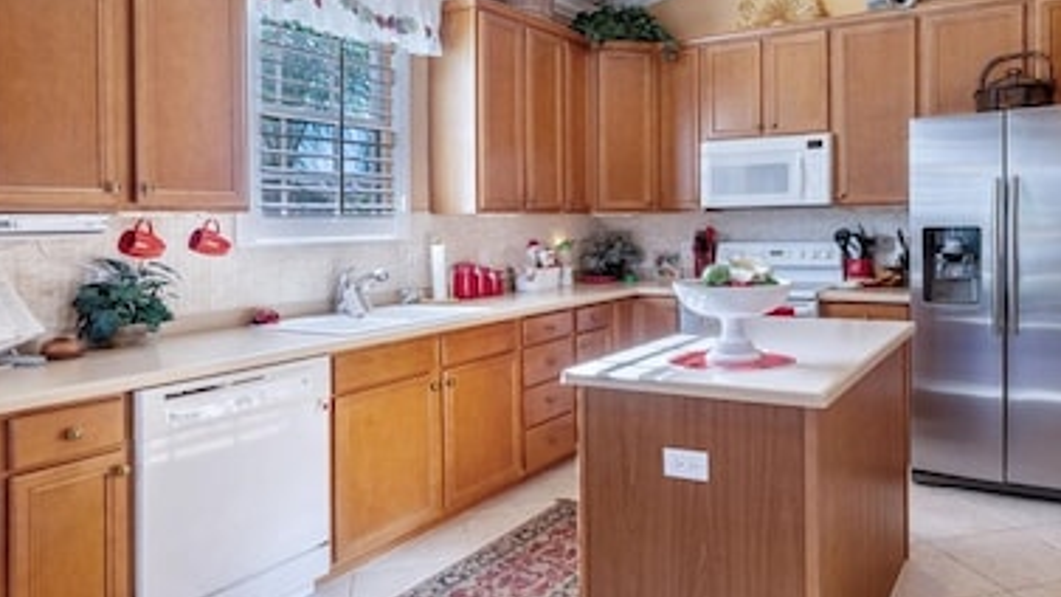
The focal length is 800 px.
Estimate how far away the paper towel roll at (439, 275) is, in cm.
414.8
